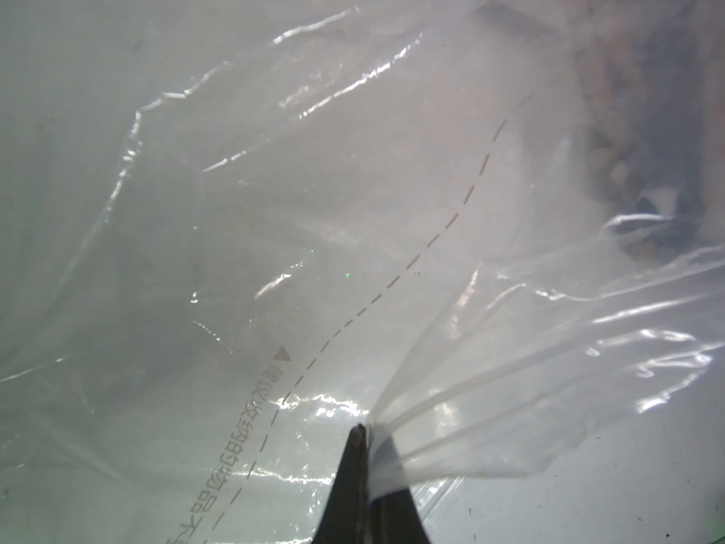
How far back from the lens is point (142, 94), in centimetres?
about 15.6 cm
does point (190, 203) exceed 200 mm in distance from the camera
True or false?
false
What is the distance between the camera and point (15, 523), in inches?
about 5.2 in
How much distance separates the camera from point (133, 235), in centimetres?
about 15.1 cm
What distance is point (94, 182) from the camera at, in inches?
about 5.8 in
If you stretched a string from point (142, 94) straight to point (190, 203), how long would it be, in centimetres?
about 5.5 cm
